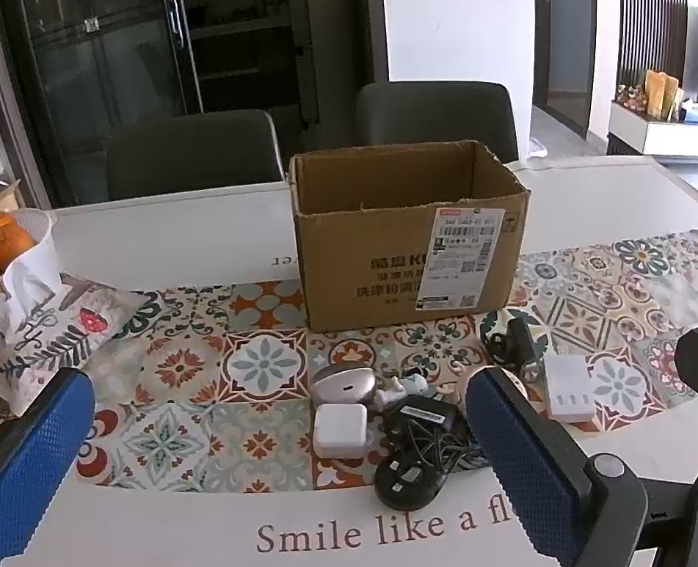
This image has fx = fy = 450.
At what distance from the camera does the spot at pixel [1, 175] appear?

The distance between the lens and the spot at pixel [1, 175] is 1460 millimetres.

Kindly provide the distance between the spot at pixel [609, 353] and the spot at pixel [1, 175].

Going straight from the spot at pixel [609, 353] to the spot at pixel [1, 175] covers 2098 millimetres.

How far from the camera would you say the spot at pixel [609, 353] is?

The distance from the camera to the spot at pixel [609, 353] is 446 millimetres.

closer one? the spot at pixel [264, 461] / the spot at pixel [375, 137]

Looking at the spot at pixel [264, 461] and the spot at pixel [375, 137], the camera sits closer to the spot at pixel [264, 461].

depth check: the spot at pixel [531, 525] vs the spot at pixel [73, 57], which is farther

Measured from the camera, the farther of the spot at pixel [531, 525] and the spot at pixel [73, 57] is the spot at pixel [73, 57].

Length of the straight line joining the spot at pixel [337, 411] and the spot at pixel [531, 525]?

Taking depth into account, the spot at pixel [337, 411] and the spot at pixel [531, 525] are 314 millimetres apart.

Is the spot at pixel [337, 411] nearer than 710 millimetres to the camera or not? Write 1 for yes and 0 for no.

1

